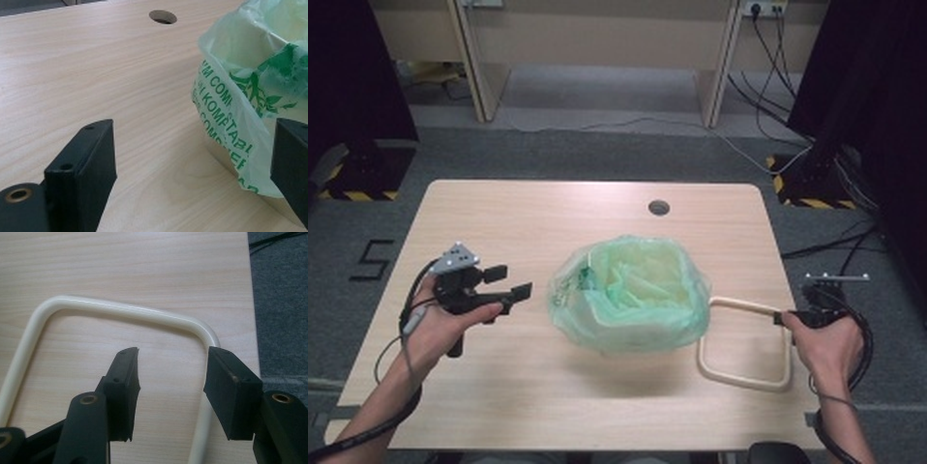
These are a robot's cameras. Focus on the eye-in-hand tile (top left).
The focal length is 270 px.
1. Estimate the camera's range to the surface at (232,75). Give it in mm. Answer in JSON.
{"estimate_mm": 203}
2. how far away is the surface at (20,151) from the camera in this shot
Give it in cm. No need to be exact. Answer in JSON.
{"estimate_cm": 26}
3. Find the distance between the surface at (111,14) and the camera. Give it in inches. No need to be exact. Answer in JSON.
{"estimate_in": 18}
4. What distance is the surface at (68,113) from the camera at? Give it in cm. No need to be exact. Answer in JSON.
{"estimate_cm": 30}
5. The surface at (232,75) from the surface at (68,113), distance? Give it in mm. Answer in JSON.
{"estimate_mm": 177}
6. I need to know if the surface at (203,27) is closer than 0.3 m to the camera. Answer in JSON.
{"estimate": false}
